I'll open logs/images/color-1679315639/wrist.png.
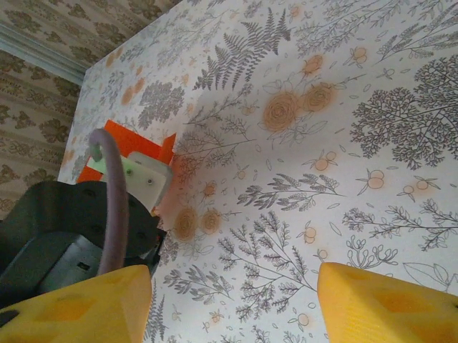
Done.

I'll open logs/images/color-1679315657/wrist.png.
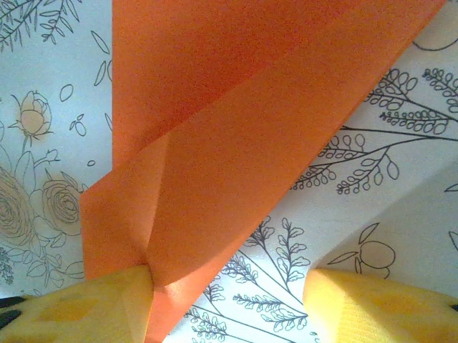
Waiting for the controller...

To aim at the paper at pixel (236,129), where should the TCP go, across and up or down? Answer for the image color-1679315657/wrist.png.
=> 0.0 cm right, then 5.0 cm up.
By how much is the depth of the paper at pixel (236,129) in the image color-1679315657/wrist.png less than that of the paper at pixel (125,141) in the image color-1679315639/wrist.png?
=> 27.8 cm.
